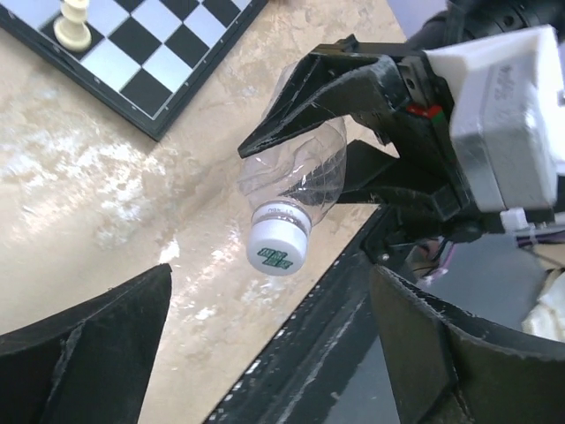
If each were laid down on its own shelf, which would need the longer shelf, the white cap @ (277,245) or the bottle @ (291,183)?
a) the bottle
b) the white cap

a) the bottle

Claim one: the white cap @ (277,245) is bigger than the bottle @ (291,183). Claim two: the bottle @ (291,183) is bigger than the white cap @ (277,245). Which claim is true, claim two or claim one?
a) claim one
b) claim two

b) claim two

